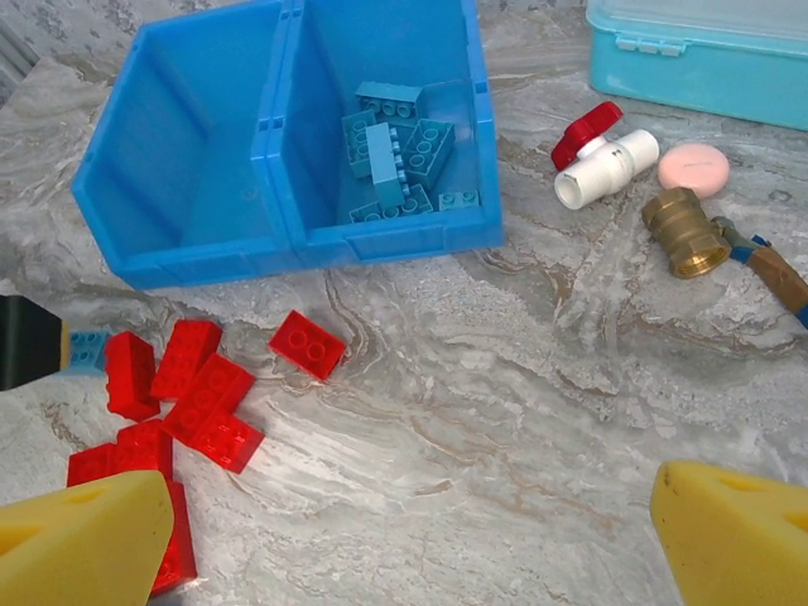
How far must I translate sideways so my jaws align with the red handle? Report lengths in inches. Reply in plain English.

Estimate: 5.9 inches right.

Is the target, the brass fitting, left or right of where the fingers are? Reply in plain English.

Right, judging by the image.

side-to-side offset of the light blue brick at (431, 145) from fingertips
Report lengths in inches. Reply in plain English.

Something like 0.9 inches right.

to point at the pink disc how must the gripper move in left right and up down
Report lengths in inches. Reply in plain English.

8.7 inches right and 0.3 inches up in the gripper's own frame.

